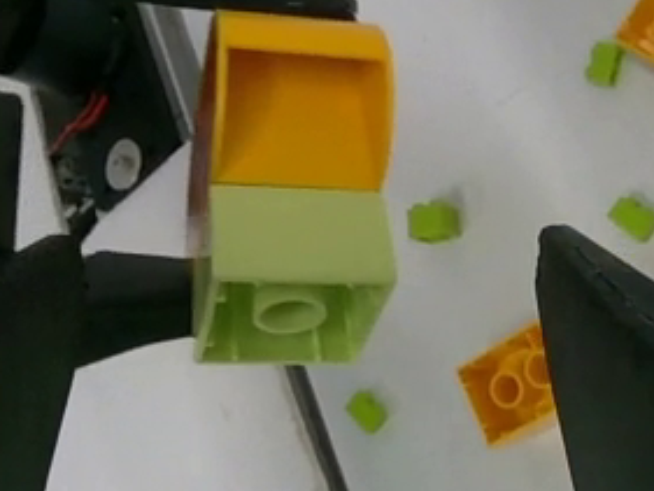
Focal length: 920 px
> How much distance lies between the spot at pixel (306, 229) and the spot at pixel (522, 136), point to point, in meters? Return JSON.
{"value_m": 0.233}
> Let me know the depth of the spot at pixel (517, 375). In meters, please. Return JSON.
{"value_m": 0.344}
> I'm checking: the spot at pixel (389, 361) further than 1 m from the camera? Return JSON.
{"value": false}
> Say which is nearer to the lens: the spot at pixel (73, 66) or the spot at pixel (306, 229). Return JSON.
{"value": "spot at pixel (306, 229)"}
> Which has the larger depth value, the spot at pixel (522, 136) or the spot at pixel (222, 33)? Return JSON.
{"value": "spot at pixel (522, 136)"}
